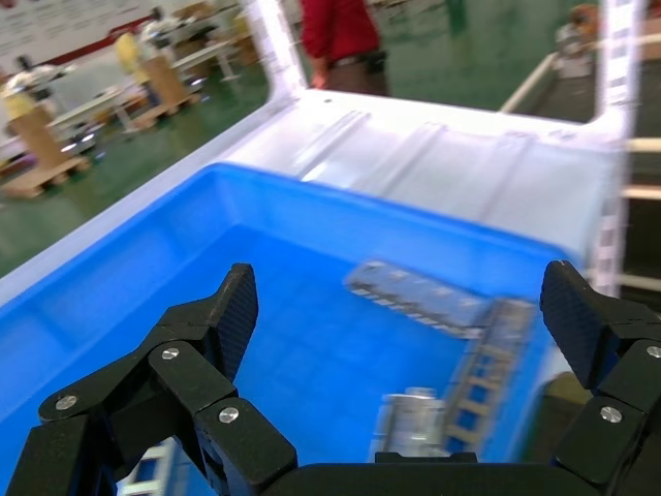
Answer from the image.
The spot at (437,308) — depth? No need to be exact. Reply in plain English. Around 361 mm.
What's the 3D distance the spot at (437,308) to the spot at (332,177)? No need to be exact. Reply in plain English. I'd say 339 mm.
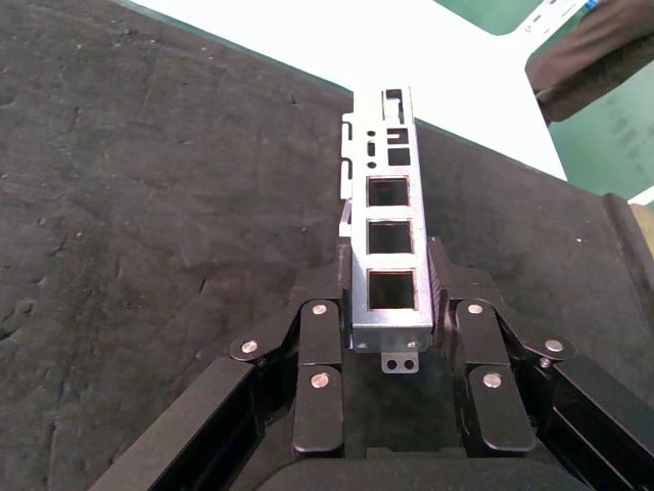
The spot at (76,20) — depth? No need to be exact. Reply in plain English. Around 181 mm.
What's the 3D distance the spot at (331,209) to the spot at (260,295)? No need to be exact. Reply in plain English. I'd say 55 mm.
